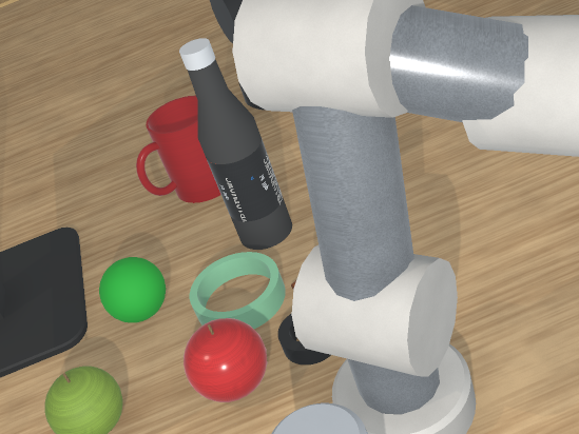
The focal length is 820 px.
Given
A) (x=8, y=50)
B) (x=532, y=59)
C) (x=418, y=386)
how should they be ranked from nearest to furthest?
(x=532, y=59)
(x=418, y=386)
(x=8, y=50)

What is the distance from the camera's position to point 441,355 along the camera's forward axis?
0.587m

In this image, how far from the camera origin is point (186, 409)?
727 mm

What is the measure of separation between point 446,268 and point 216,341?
215 mm

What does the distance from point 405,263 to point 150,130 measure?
0.473 metres

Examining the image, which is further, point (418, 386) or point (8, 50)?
point (8, 50)

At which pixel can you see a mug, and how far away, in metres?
[178,153], 0.935 metres

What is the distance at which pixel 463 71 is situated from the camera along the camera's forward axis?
0.465 meters

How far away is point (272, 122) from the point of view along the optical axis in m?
1.077

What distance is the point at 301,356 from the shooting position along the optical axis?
0.722m

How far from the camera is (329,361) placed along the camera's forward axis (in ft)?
2.375

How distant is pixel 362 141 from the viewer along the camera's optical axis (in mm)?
497

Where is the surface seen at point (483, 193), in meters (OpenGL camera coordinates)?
(0.199, 0.024, -0.844)

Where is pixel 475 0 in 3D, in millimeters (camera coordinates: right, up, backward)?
(269, 314, -1186)

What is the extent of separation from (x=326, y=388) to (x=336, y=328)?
154 millimetres

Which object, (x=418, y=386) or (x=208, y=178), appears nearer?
(x=418, y=386)

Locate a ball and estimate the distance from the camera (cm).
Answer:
(132, 290), 79.5 cm

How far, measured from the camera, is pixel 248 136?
2.623 feet

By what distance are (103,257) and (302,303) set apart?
0.431 m

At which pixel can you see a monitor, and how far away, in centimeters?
(5, 302), 91.3 centimeters
